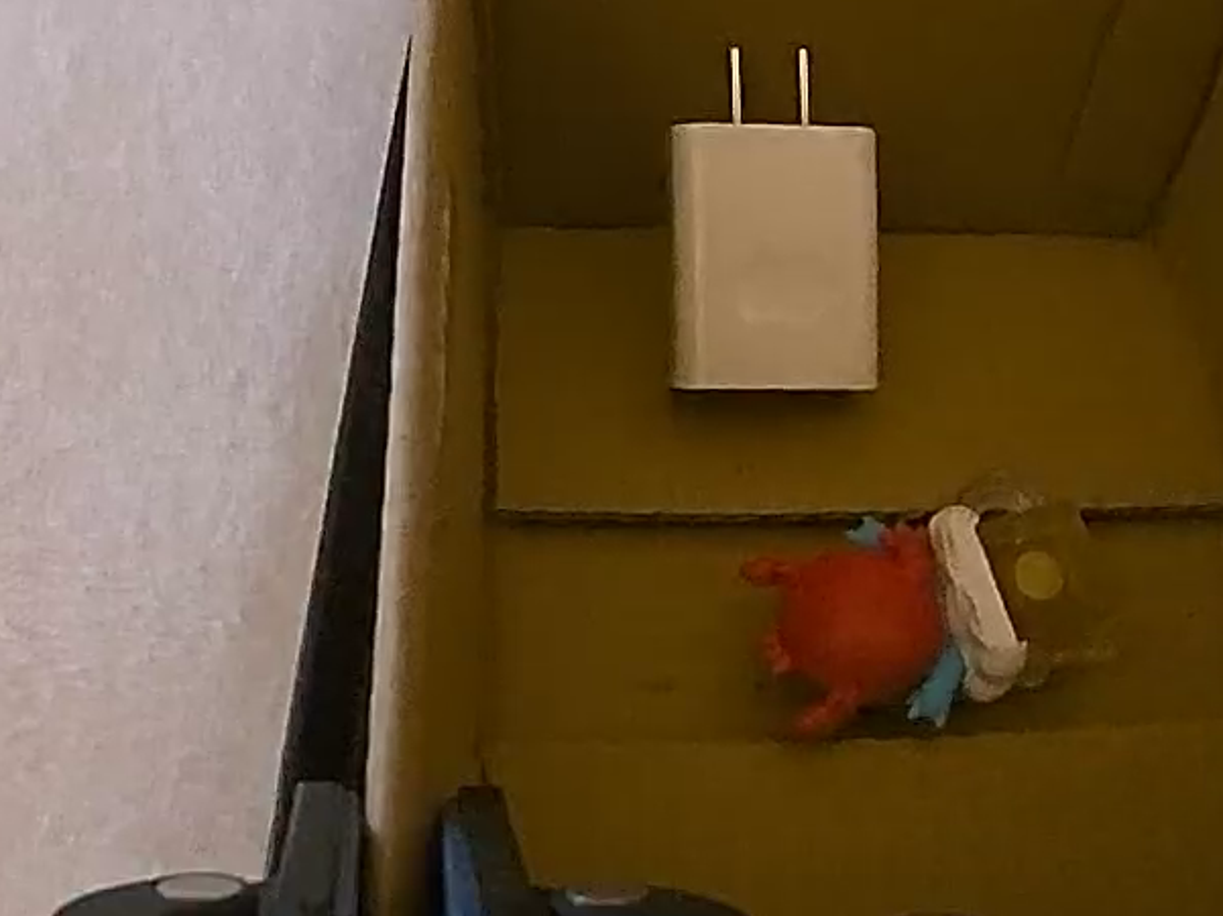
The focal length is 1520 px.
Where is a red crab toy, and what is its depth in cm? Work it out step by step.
Pixel: (859, 619)
Endpoints: (763, 654), (941, 609)
Size in the image = √((941 - 763)² + (654 - 609)²) = 184 px
Physical size ≈ 3.0 cm
Distance = focal length × physical size / size in the image = 1520 × 3.0 / 184 = 24.8 cm
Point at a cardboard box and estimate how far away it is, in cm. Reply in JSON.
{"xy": [1189, 288], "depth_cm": 26.8}
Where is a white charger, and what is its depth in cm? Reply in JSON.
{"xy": [770, 204], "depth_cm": 25.4}
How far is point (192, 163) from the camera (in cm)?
33.9
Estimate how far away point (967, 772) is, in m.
0.227
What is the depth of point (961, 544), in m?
0.234
